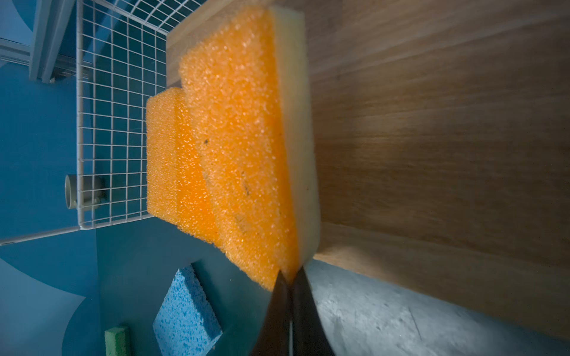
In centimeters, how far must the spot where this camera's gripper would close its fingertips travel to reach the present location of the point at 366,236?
4.5

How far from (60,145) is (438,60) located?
744 mm

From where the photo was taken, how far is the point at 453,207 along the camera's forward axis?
81mm

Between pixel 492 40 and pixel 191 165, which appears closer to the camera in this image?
pixel 492 40

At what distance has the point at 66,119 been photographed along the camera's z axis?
50.4 cm

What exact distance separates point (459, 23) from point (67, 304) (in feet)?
2.70

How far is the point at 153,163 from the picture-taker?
0.666 ft

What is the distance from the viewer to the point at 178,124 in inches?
6.72

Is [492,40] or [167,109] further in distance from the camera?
[167,109]

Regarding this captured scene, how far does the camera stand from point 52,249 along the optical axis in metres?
0.47

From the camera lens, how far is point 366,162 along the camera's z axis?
0.332 ft

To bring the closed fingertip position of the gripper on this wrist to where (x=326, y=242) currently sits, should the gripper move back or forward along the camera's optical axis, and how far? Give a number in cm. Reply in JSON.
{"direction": "forward", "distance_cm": 2.0}

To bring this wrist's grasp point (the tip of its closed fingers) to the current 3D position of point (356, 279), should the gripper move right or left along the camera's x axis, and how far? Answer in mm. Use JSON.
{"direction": "right", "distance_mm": 42}

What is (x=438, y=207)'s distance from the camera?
0.276ft

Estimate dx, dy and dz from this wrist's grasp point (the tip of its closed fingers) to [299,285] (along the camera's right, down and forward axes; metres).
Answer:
(0.006, -0.007, -0.020)

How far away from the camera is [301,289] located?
0.07 meters

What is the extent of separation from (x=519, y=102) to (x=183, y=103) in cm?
19.6

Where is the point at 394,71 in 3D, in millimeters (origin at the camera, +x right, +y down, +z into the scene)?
(50, -39, 93)

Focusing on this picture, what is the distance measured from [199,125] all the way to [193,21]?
0.499 feet

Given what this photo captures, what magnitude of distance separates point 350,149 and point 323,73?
0.04 metres

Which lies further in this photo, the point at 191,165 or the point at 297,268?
the point at 191,165

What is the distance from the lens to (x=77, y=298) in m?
0.50

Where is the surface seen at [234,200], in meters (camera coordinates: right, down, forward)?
(-0.025, 0.017, 0.096)

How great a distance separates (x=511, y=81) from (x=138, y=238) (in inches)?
16.97

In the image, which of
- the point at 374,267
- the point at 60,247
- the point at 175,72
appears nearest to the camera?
the point at 374,267

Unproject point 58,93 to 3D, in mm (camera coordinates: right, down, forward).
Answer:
(-570, -160, 498)

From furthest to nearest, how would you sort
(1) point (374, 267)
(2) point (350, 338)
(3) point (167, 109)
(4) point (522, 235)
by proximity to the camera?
1. (3) point (167, 109)
2. (2) point (350, 338)
3. (1) point (374, 267)
4. (4) point (522, 235)
